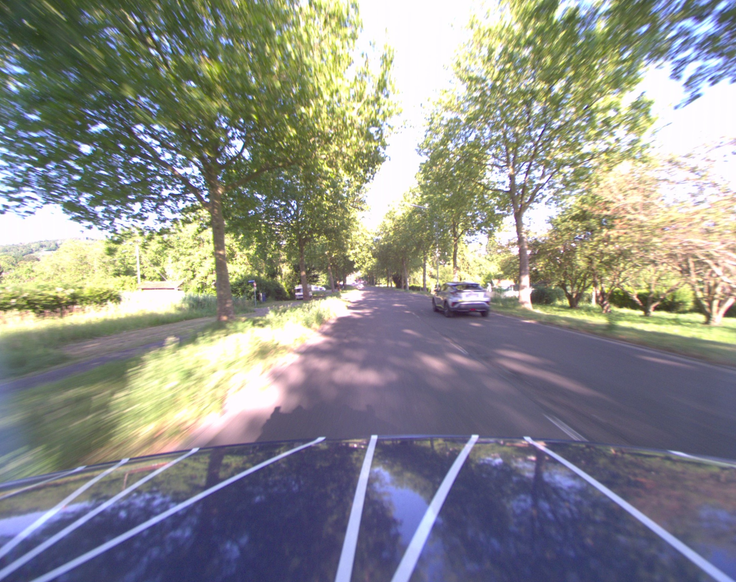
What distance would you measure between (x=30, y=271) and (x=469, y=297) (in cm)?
8476

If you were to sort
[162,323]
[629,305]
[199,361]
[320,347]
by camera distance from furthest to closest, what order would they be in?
[629,305], [162,323], [320,347], [199,361]

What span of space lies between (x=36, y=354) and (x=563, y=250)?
31.3m

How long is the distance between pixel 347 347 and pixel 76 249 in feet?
240

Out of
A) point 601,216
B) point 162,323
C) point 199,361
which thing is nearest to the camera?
point 199,361

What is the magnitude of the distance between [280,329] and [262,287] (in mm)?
32564

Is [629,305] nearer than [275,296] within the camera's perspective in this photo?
Yes

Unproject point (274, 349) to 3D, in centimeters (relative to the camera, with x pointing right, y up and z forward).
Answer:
(-221, -139, 714)

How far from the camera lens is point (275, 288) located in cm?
4578

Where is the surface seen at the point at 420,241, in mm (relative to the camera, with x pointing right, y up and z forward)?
(8309, 7701, 45993)

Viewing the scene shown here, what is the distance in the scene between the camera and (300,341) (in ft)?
27.1

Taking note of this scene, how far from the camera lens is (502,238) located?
2692cm

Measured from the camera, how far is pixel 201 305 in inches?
1134

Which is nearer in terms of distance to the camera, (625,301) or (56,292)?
(56,292)

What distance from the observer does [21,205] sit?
889 centimetres

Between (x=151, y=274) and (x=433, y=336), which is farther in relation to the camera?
(x=151, y=274)

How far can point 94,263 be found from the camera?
5747 centimetres

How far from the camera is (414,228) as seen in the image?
37.8 metres

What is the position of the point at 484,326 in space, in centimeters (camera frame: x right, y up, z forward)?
(405, -123, 1023)

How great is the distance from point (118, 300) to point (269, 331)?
26.6 m

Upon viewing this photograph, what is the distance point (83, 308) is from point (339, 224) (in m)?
20.5

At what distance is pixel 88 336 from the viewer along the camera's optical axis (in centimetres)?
1567

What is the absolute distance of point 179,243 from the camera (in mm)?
35656
